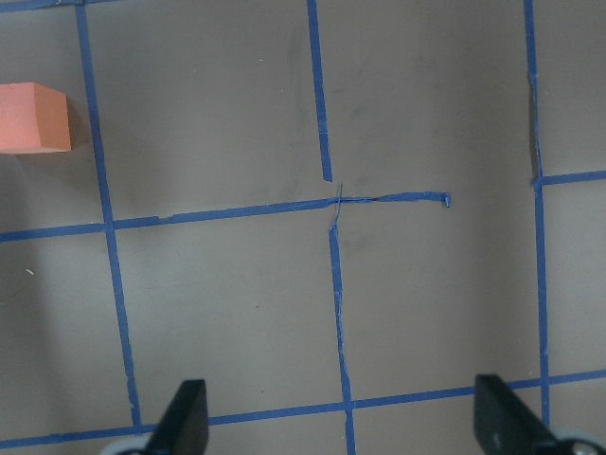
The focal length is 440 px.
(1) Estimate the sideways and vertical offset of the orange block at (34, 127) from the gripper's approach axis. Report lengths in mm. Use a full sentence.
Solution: To center the orange block at (34, 127) on the tool axis, the gripper moves 268 mm to the left and 126 mm up.
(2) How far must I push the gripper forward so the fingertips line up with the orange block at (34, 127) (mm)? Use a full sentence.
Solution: The remaining forward travel before the fingers are even with the orange block at (34, 127) is 262 mm.
